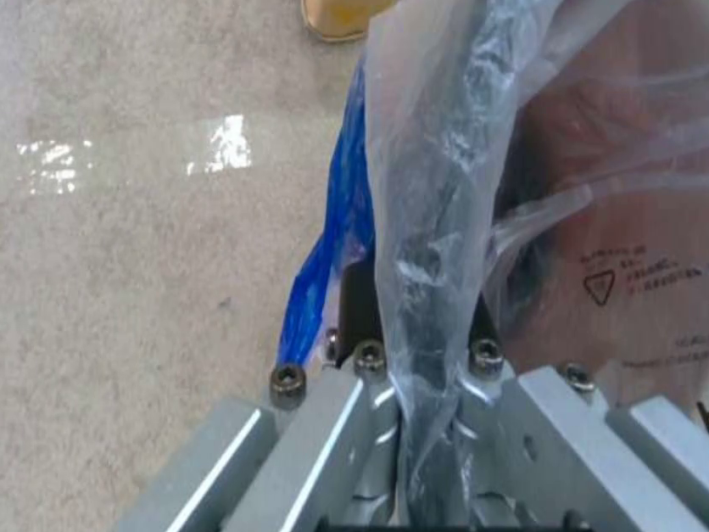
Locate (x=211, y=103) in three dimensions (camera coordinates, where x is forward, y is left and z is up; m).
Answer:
(0.450, 0.156, 0.135)

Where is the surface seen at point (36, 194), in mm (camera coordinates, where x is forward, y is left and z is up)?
(432, 333, 56)

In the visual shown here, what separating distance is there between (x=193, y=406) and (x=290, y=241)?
0.547 feet

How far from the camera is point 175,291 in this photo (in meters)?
0.44

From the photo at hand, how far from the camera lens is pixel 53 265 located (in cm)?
43.2

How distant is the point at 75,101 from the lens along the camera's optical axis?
1.434 feet

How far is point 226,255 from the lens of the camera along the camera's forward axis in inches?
17.66

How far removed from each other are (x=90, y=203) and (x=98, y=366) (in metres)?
0.13

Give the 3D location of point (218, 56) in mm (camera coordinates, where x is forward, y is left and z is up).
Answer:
(450, 150, 173)

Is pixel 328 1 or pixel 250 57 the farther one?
pixel 250 57

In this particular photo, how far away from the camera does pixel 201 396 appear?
0.44 meters

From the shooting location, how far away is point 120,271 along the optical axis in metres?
0.44

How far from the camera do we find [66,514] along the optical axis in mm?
432

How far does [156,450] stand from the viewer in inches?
17.20

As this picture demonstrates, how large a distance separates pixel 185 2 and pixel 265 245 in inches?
8.55

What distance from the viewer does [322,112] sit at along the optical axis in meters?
0.46

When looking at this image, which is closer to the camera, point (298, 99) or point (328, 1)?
point (328, 1)

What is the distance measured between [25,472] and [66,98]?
0.29 metres

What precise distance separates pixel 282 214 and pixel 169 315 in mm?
145

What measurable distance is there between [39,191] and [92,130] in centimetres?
7.2
